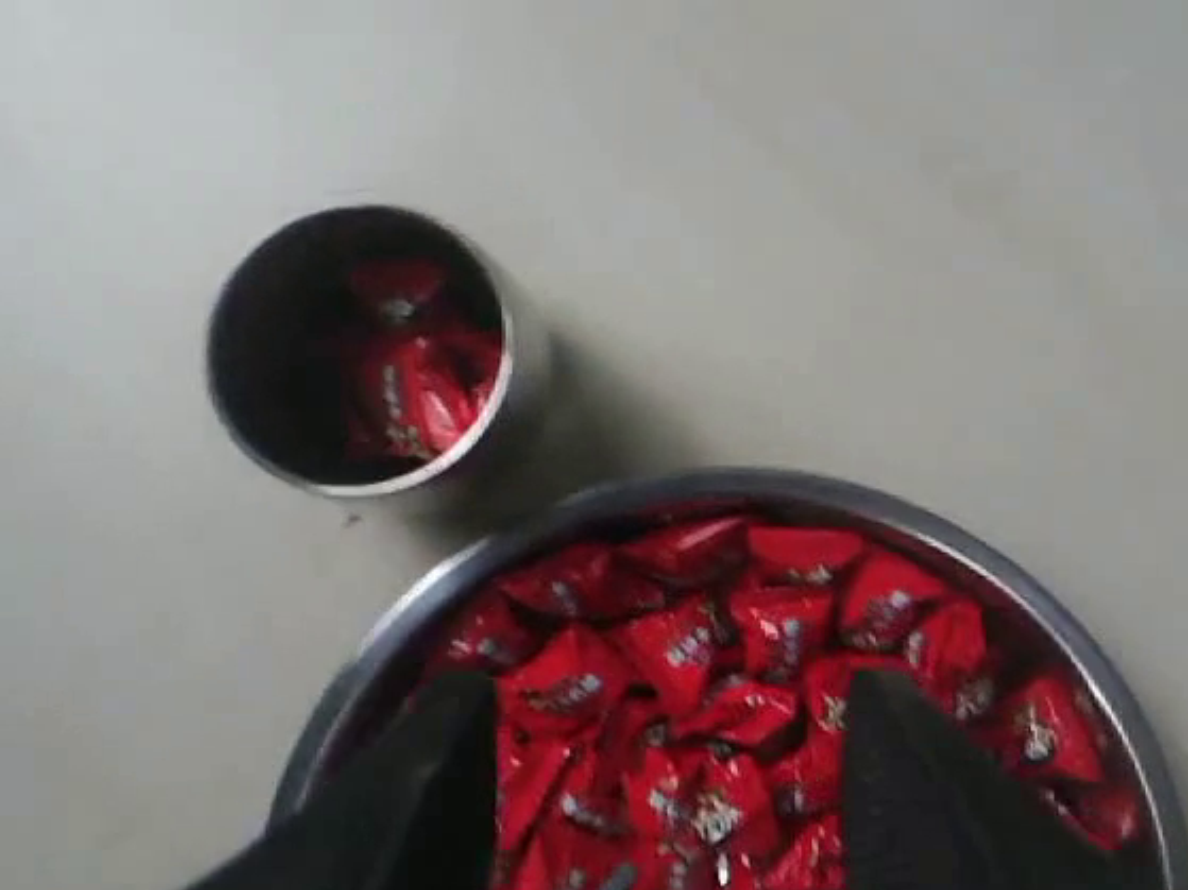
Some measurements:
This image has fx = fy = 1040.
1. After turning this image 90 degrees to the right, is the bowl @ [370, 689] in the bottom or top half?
top
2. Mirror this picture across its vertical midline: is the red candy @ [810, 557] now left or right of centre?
left
